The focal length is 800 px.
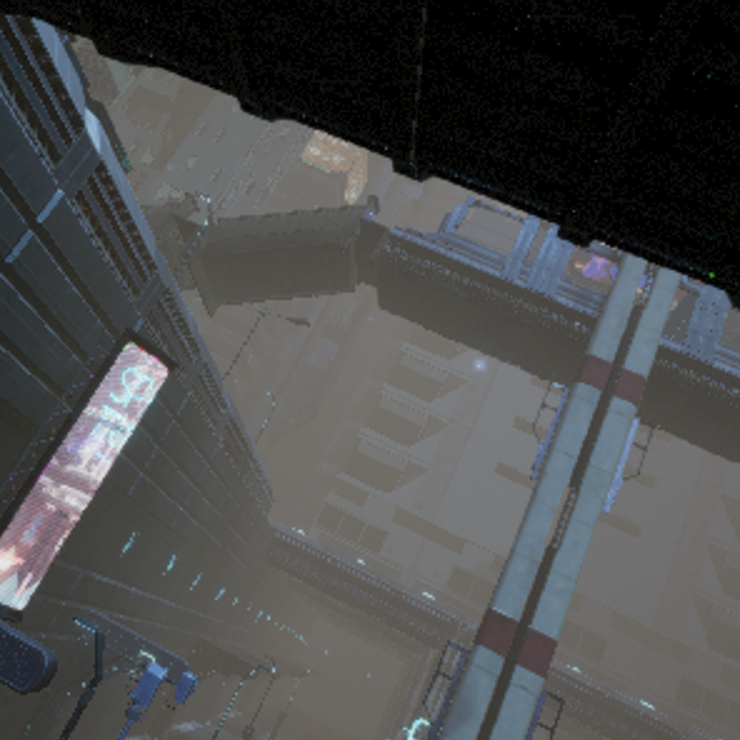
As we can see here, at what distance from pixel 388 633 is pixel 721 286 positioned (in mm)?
62471

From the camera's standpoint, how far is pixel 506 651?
957 inches

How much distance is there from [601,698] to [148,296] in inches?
1560

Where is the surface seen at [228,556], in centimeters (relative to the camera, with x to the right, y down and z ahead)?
(-722, 924, 4201)

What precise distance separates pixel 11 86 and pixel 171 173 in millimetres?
44964

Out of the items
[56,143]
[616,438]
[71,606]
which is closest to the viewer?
[56,143]

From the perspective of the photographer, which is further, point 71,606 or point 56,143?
point 71,606

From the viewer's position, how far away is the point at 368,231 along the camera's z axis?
3081 cm

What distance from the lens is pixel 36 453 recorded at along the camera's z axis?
1867cm

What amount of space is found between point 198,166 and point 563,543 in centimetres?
4125

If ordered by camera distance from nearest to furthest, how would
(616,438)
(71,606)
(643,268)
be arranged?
(71,606) < (616,438) < (643,268)

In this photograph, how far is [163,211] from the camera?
103 ft

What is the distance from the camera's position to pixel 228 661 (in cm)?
4270

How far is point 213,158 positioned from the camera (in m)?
56.6

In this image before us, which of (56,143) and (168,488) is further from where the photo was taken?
(168,488)

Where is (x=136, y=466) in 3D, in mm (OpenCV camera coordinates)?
(-7155, 2803, 24897)

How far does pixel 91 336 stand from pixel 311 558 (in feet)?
116

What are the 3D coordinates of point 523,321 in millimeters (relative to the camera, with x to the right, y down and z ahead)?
(5708, -1954, 29694)

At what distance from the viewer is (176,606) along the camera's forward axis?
36.3 metres

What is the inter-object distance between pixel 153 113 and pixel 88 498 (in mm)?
44872

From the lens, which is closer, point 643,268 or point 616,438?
point 616,438

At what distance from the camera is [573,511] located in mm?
25747

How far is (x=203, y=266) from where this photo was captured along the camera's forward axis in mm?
31352
